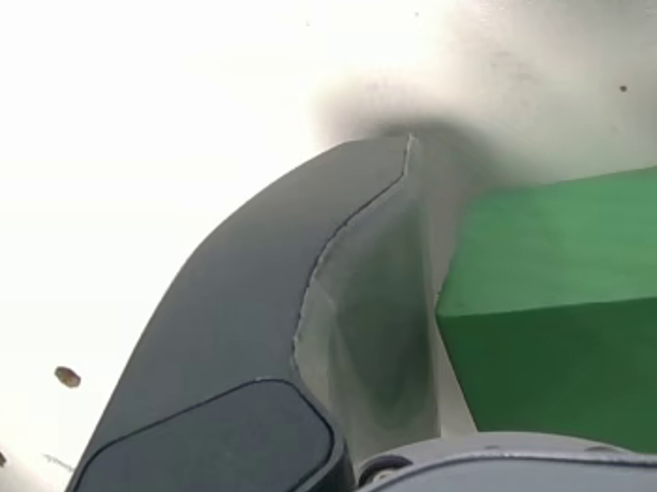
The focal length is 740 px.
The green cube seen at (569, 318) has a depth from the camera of 11 cm.
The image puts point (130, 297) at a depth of 20 cm.
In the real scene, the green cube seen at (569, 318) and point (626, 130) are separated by 4 cm, point to point.
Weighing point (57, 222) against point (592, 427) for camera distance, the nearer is point (592, 427).
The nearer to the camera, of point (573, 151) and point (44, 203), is point (573, 151).
